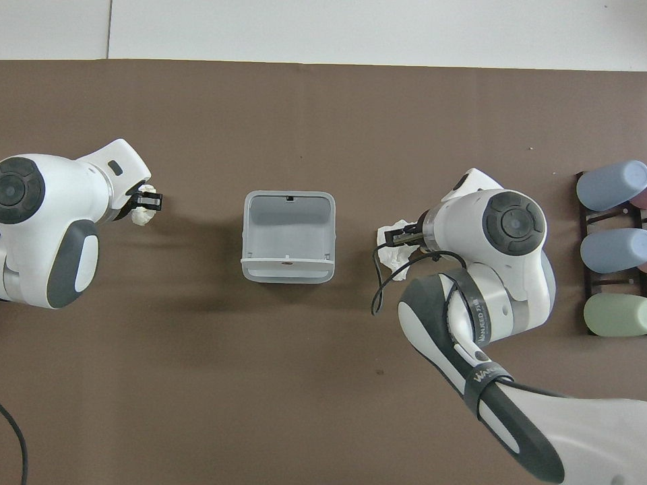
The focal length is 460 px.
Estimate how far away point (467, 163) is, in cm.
90.2
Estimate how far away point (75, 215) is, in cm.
53.5
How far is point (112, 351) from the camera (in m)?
0.847
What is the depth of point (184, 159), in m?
0.898
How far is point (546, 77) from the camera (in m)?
0.930
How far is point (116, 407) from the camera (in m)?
0.828
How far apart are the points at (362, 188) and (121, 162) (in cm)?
45.3
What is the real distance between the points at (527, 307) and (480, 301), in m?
0.057
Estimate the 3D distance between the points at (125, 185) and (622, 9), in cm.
105.2
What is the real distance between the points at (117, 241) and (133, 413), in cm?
31.6
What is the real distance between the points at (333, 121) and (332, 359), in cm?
46.2
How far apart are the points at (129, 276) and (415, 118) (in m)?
0.634
